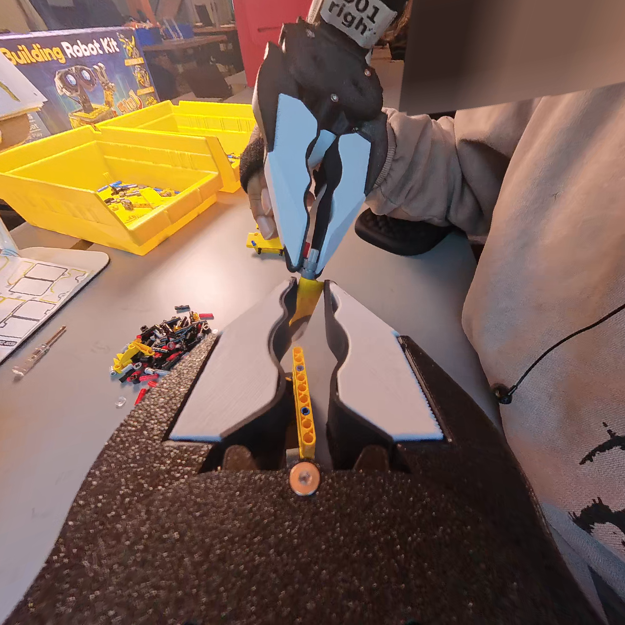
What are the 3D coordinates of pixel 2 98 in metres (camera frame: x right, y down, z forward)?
(-0.334, -0.230, 0.282)

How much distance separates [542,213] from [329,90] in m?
0.186

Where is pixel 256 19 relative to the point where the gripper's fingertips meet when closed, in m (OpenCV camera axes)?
(-0.165, -0.854, 0.623)

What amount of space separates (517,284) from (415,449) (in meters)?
0.222

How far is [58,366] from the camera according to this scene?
27.1 cm

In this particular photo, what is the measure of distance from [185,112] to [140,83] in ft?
0.310

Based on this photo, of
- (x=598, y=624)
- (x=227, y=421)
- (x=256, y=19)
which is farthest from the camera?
(x=256, y=19)

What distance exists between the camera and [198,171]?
473 millimetres

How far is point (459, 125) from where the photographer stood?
0.306 m

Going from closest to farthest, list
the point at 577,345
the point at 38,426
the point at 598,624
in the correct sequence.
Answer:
the point at 598,624 → the point at 577,345 → the point at 38,426

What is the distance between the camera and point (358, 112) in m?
0.171

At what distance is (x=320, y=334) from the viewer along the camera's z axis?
289 mm

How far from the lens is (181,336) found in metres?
0.281

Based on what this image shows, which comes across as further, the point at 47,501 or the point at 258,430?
the point at 47,501

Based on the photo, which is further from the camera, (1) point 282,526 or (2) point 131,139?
(2) point 131,139

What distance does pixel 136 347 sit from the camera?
0.873 feet

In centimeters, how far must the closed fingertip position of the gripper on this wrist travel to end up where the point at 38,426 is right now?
27.9

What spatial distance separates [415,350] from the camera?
0.297 feet

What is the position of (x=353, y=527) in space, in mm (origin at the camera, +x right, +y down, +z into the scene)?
(7, 37, 46)

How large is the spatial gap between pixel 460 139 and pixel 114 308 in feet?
1.507

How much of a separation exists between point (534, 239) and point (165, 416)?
272 mm

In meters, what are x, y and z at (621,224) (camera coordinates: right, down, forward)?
(0.184, -0.052, 0.156)

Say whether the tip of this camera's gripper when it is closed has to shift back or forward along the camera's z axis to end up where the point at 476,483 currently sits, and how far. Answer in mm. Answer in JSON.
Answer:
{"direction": "back", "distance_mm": 97}

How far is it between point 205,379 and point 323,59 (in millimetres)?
202

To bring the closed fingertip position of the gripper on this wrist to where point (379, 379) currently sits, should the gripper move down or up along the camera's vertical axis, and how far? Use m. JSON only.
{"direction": "down", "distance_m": 0.035}

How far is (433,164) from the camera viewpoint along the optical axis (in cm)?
30.5
